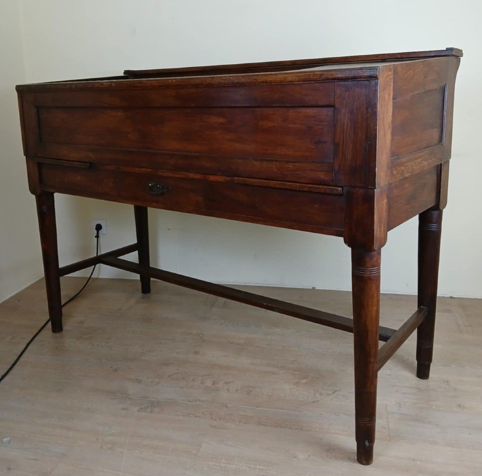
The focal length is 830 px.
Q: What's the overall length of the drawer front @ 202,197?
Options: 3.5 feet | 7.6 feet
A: 3.5 feet
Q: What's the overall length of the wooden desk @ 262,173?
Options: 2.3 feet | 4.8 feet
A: 4.8 feet
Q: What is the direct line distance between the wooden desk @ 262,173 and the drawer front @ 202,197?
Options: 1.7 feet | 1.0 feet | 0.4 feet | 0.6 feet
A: 1.0 feet
